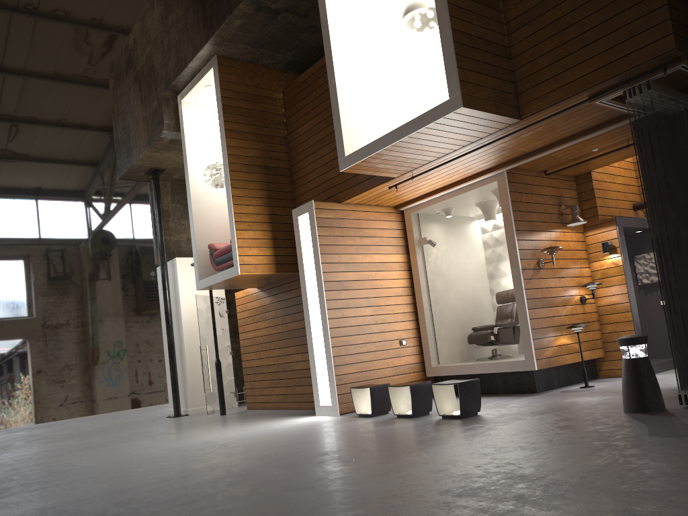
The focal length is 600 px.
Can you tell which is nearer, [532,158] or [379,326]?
[532,158]

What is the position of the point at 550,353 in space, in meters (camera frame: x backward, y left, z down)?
(-7.99, -2.78, 0.89)

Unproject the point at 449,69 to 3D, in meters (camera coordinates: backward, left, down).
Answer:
(-5.86, -1.04, -2.15)

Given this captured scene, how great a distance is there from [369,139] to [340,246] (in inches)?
71.2

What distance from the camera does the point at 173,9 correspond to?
32.8 ft

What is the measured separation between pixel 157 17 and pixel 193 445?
7699 mm

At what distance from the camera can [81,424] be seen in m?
13.2

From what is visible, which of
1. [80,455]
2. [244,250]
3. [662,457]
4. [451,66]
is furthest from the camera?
[244,250]

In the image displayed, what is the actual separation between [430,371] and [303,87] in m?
4.94

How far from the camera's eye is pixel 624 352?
5.49 metres

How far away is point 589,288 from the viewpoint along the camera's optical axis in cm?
853

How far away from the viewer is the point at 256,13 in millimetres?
8417

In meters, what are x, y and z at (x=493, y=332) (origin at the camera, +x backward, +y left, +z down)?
(-9.07, -2.28, 0.69)

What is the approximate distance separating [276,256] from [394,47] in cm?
355

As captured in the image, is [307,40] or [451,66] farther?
[307,40]

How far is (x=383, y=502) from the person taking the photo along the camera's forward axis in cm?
336

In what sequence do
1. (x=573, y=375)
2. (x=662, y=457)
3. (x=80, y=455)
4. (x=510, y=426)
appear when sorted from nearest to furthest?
1. (x=662, y=457)
2. (x=510, y=426)
3. (x=80, y=455)
4. (x=573, y=375)

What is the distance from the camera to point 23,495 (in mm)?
5061

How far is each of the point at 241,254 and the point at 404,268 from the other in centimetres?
257

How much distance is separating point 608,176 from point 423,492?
7.33 metres

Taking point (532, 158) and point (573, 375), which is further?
point (573, 375)

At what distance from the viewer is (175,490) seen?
4446 mm

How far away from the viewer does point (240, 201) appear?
9218 millimetres
